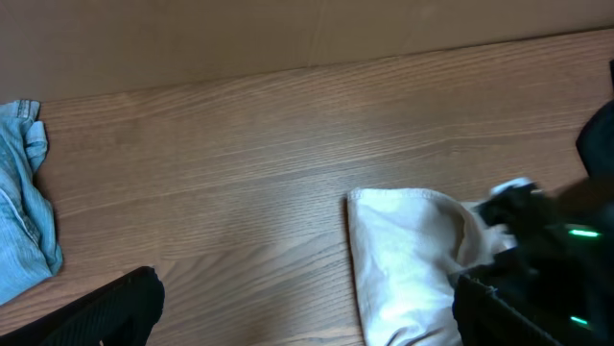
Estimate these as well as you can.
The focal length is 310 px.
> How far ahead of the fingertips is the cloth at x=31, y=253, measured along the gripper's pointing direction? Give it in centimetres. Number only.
21
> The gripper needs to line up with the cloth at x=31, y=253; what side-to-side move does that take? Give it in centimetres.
left 32
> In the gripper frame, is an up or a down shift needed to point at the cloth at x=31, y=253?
down
